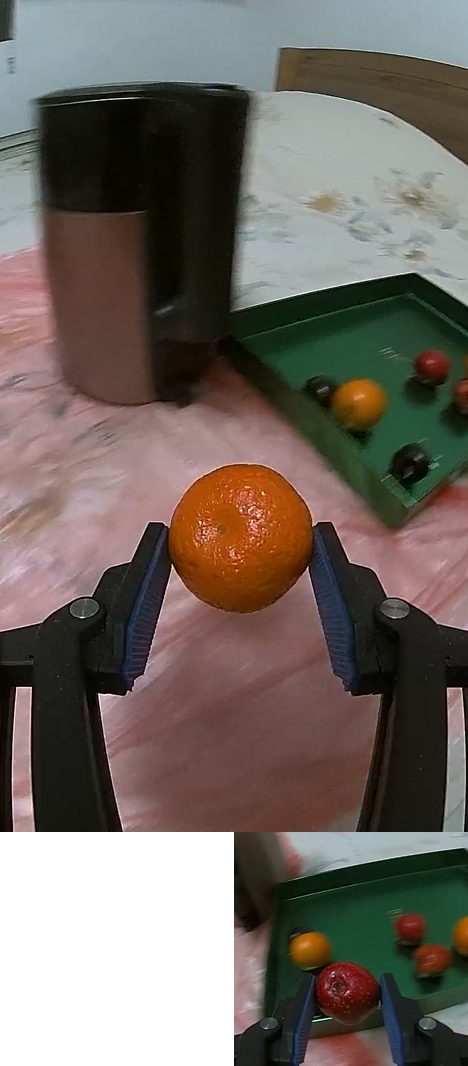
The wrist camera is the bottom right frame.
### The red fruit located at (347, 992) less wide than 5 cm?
yes

